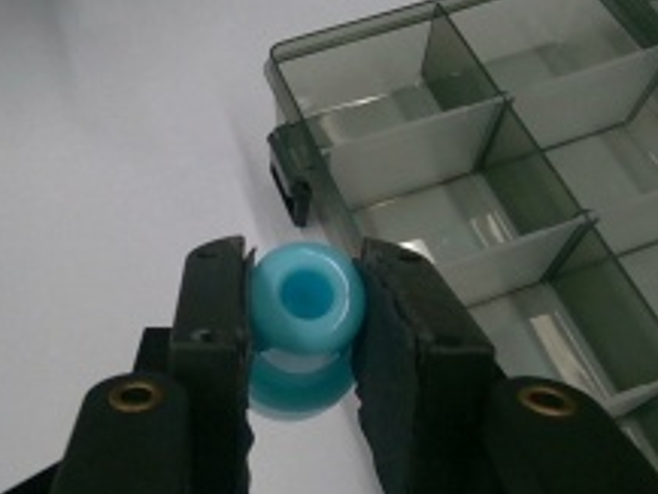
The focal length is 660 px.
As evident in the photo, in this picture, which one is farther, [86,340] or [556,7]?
[556,7]

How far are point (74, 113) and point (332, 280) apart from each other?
215 millimetres

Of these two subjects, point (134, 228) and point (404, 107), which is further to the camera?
point (404, 107)

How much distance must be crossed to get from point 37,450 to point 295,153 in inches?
4.94

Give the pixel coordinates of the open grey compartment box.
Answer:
(565, 165)

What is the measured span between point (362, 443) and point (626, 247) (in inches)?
4.34

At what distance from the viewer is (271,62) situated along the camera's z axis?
0.736 ft

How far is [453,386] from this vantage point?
68 mm

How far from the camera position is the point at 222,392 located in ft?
0.218

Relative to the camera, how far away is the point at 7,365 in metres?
0.210

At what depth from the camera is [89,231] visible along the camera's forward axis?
23.6 cm

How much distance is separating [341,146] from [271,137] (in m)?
0.031

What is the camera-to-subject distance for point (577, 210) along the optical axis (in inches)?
8.01

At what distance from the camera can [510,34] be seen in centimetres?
27.0

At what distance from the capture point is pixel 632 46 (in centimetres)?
25.6

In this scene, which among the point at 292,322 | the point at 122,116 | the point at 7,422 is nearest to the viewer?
the point at 292,322

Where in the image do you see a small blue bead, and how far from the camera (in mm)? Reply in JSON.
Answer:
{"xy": [307, 298], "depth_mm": 86}

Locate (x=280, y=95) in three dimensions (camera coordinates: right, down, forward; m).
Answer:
(-0.017, -0.051, 0.222)

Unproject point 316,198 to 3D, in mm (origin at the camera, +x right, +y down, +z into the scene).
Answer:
(-5, -16, 220)
